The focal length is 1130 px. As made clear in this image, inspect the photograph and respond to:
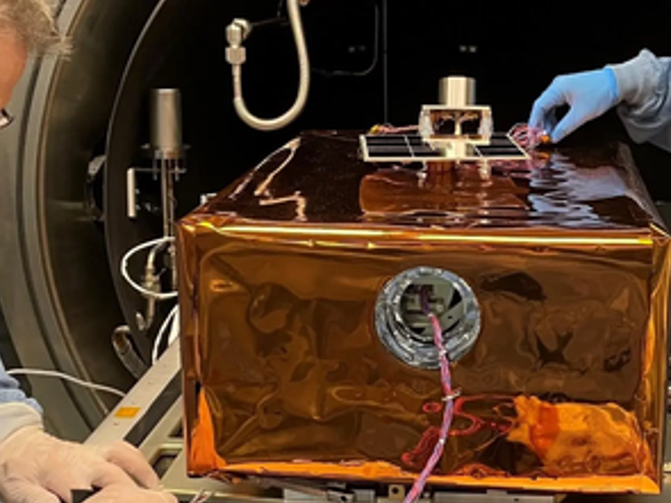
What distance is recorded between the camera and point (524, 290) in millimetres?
942

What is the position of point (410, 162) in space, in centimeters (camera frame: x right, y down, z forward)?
(8, -10, 125)

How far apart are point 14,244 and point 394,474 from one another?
78 cm

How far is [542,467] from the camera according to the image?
3.32ft

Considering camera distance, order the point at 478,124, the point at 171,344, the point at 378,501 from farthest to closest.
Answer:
1. the point at 171,344
2. the point at 478,124
3. the point at 378,501

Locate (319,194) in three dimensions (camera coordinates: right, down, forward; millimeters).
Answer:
(-14, -55, 1084)

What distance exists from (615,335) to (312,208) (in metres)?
0.29

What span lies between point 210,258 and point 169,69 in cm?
99

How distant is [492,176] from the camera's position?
3.90 ft

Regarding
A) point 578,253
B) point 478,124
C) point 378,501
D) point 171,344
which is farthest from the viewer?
point 171,344

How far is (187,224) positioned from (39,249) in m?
0.69

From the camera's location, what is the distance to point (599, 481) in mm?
1007

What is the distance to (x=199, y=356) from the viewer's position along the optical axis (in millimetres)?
1010

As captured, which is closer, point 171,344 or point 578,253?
point 578,253

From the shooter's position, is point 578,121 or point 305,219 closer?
point 305,219

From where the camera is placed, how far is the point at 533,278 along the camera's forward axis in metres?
0.93

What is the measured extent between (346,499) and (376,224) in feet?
0.98

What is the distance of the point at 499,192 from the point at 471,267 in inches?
7.2

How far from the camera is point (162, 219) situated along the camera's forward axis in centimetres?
189

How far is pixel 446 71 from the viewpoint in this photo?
231 cm

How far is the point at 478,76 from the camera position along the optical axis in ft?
7.57

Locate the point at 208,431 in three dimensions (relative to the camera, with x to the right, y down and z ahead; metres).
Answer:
(-0.11, 0.16, 1.04)

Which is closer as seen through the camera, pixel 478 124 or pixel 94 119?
pixel 478 124
